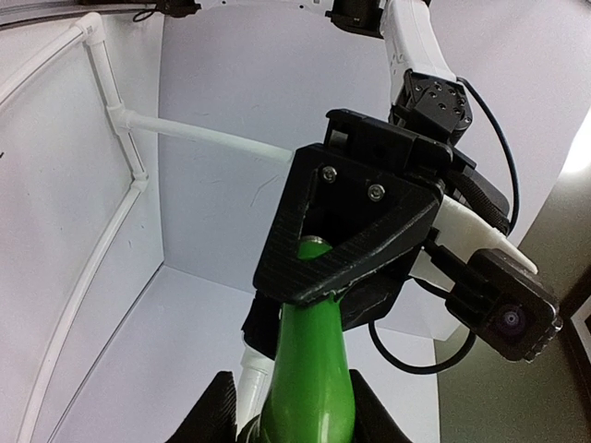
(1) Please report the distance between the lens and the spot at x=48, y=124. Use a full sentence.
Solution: The distance between the lens and the spot at x=48, y=124 is 14.1 inches.
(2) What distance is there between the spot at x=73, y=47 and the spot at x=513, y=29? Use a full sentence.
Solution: The distance separating the spot at x=73, y=47 and the spot at x=513, y=29 is roughly 31.0 inches.
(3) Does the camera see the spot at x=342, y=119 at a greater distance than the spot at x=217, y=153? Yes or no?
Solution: no
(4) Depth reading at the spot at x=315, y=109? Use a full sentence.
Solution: The distance between the lens and the spot at x=315, y=109 is 24.8 inches.
